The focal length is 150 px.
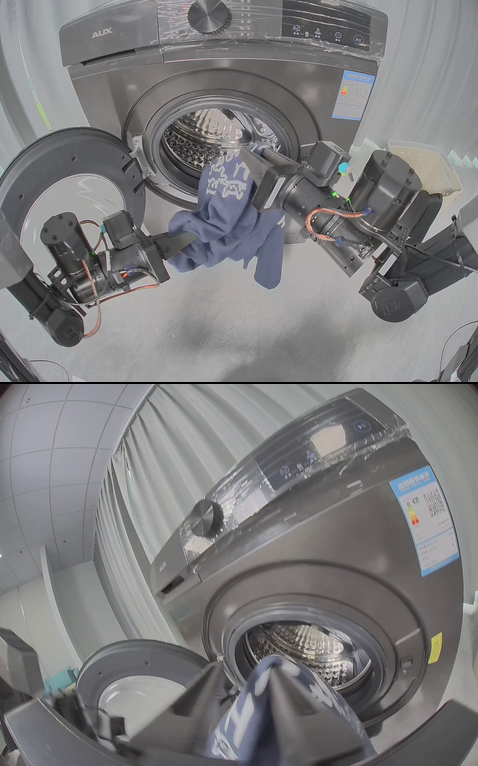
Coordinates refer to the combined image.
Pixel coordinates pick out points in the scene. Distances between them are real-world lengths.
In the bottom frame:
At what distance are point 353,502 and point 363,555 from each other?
0.060 meters

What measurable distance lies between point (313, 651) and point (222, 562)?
0.507m

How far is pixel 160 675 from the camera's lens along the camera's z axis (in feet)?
0.920

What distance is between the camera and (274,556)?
0.194 meters

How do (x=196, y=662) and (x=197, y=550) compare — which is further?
(x=196, y=662)

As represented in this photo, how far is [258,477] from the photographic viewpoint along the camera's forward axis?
0.171 m

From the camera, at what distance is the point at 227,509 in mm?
204

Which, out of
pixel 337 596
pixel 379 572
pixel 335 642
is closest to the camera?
pixel 379 572

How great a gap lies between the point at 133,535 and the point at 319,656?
170.3 cm

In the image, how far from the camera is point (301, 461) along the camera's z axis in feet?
0.449

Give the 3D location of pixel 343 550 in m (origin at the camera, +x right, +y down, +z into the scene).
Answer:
(0.118, -0.029, 0.148)

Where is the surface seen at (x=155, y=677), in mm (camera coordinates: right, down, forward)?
(-195, 235, 275)

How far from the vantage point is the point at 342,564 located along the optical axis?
154mm

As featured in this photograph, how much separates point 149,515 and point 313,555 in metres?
1.443

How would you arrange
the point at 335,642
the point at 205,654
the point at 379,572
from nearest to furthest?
the point at 379,572, the point at 205,654, the point at 335,642

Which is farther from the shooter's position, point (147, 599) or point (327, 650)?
point (147, 599)

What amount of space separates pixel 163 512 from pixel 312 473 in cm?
123.5

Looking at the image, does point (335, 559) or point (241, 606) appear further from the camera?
point (241, 606)

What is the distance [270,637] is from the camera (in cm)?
61.1

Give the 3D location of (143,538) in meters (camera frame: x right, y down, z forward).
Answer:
(-0.907, -0.360, 1.281)

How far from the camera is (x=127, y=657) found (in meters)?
0.263

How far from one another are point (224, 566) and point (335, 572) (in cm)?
16.1

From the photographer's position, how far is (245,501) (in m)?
0.186
